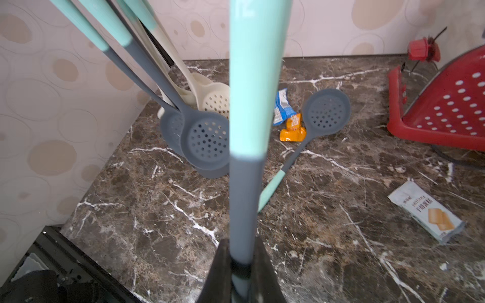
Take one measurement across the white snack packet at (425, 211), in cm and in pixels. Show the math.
True size ≈ 4.7 cm
Edge pixels: (417, 221), (436, 200)
Size in the image = √((436 − 417)² + (221 − 200)²) = 28 px
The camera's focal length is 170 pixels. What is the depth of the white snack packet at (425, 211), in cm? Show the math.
Distance from the camera = focal length × true size ÷ size in the image = 170 × 4.7 ÷ 28 = 28.5 cm
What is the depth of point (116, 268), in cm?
40.0
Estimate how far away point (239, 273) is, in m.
0.076
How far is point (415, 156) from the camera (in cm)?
33.0
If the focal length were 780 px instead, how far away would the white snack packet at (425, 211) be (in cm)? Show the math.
Distance from the camera = focal length × true size ÷ size in the image = 780 × 4.7 ÷ 28 = 130.9 cm
